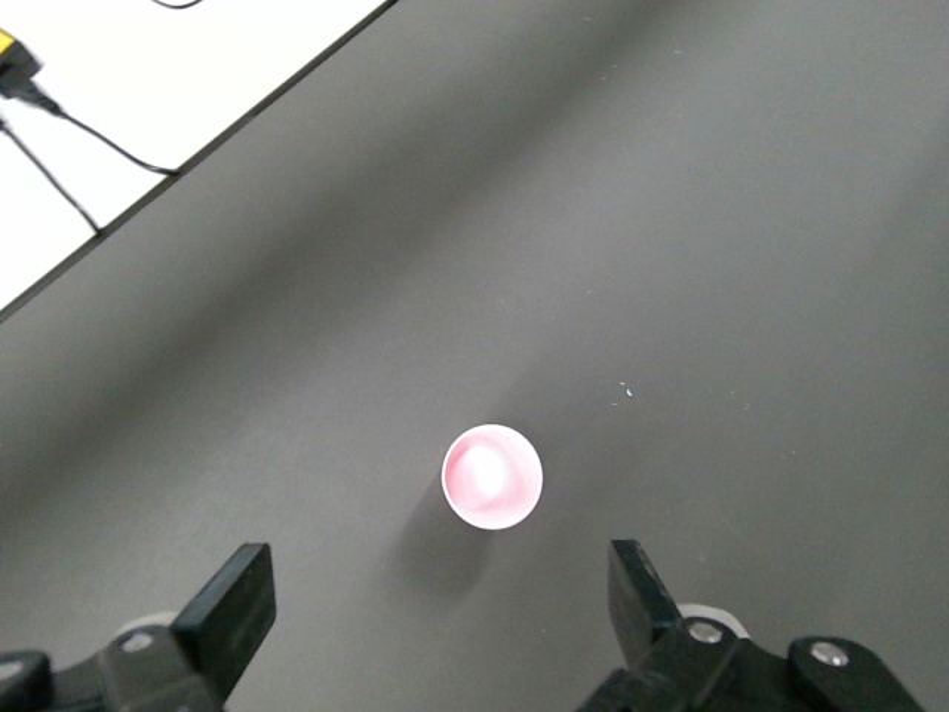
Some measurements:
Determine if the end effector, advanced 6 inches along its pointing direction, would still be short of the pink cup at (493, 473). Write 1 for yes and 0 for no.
1
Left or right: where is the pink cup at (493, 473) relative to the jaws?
The pink cup at (493, 473) lies to the gripper's right.
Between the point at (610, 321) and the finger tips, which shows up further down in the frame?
The finger tips are further down in the frame.
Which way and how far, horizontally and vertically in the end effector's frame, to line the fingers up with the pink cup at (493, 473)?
In the gripper frame, pointing the fingers straight at the pink cup at (493, 473) calls for a shift of 0.8 inches to the right and 2.0 inches down.
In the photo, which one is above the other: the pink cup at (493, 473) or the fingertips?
The pink cup at (493, 473) appears above the fingertips in the photo.
